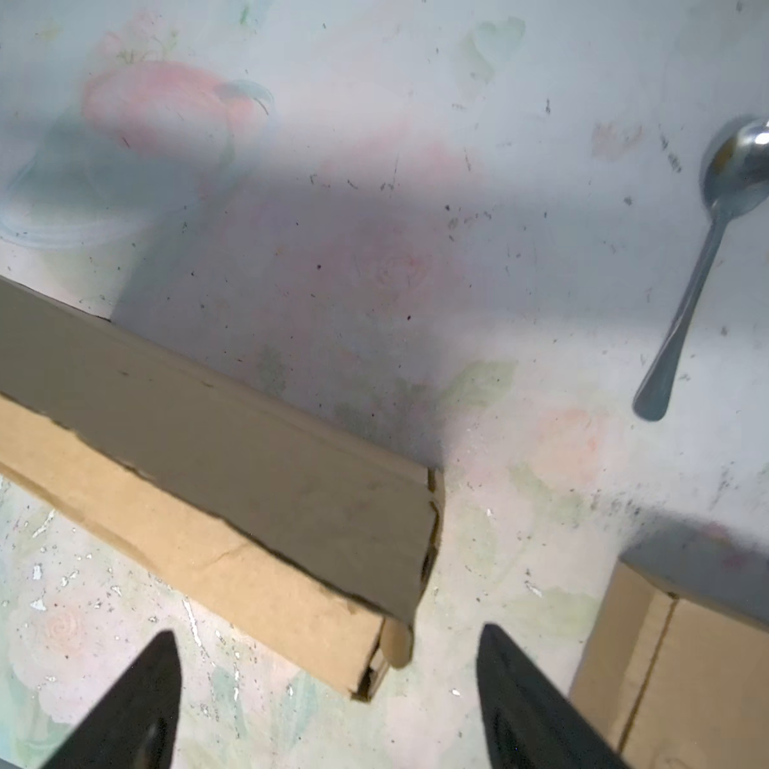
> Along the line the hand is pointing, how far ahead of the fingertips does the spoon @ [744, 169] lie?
21.1 centimeters
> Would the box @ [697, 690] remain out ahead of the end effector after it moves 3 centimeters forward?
Yes
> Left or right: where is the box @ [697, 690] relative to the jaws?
Right
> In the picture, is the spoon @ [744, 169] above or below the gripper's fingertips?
Above
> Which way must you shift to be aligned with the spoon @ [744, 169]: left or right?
Right
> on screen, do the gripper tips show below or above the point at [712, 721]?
Above
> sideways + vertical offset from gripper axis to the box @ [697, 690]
Right: 17.6 centimeters, down: 11.4 centimeters
